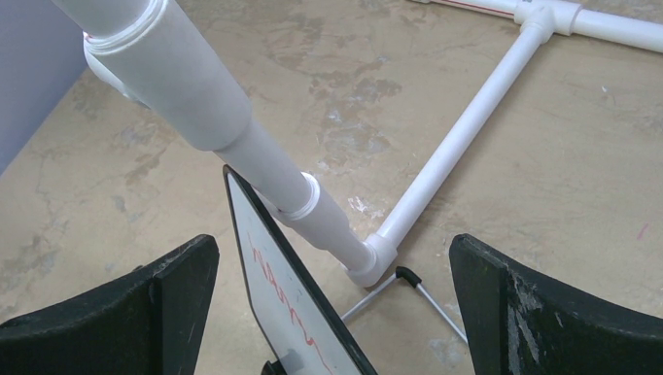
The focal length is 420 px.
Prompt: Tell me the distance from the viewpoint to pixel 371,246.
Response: approximately 15 inches

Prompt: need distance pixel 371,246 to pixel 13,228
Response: approximately 22 inches

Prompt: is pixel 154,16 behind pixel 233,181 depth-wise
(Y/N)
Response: N

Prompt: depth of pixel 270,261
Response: approximately 10 inches

